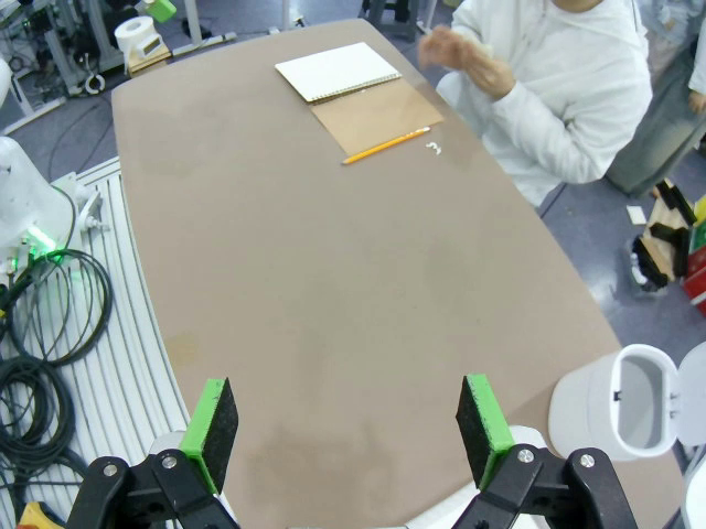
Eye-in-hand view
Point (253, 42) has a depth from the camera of 749 mm.
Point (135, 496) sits 80 mm from the camera.
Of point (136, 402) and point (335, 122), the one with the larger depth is point (335, 122).
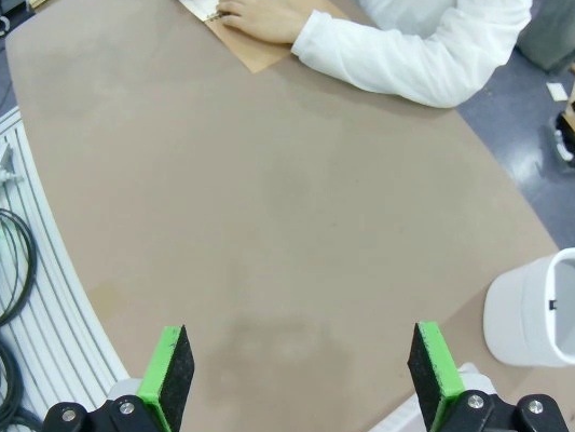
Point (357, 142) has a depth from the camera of 535 mm.
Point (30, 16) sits 1697 mm from the camera.
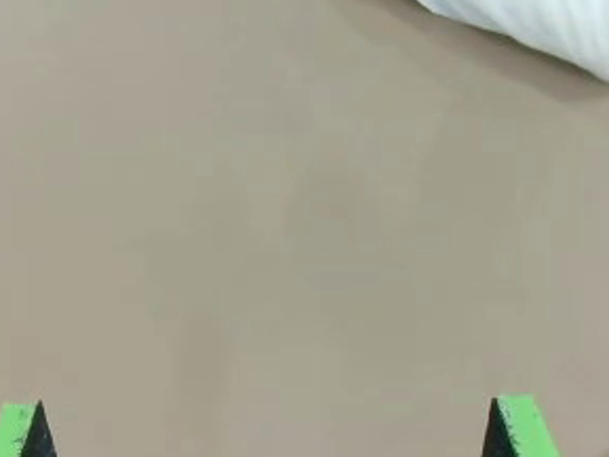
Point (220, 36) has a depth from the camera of 587 mm.
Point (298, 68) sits 583 mm from the camera.
